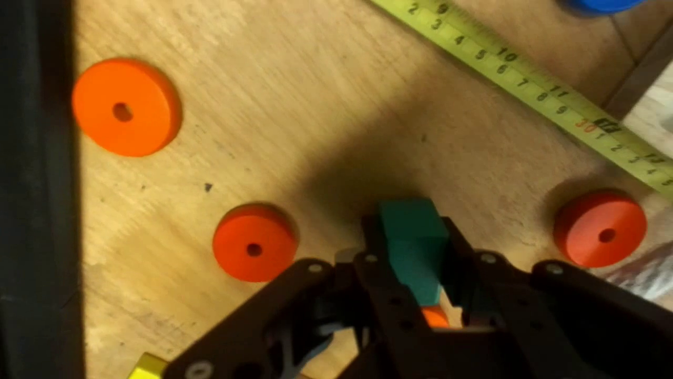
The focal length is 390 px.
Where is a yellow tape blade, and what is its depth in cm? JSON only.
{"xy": [499, 66], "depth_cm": 13.9}
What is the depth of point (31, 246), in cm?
16.2
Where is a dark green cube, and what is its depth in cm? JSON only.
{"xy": [418, 258], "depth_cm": 14.4}
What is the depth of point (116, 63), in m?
0.138
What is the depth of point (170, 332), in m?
0.202
